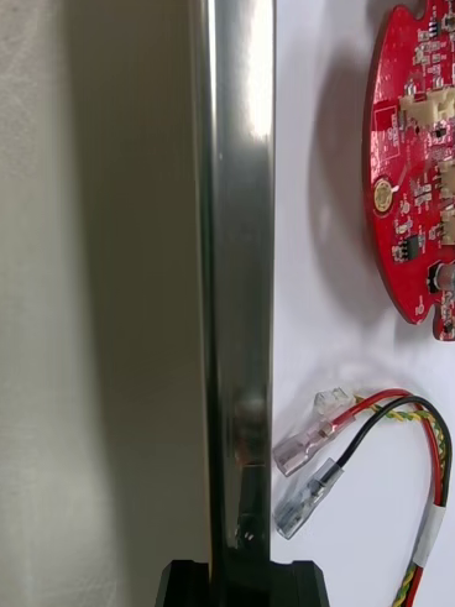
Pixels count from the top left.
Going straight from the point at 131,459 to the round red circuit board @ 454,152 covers 5.0 inches.
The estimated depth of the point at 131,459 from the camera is 4.6 inches.
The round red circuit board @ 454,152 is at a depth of 5.8 inches.
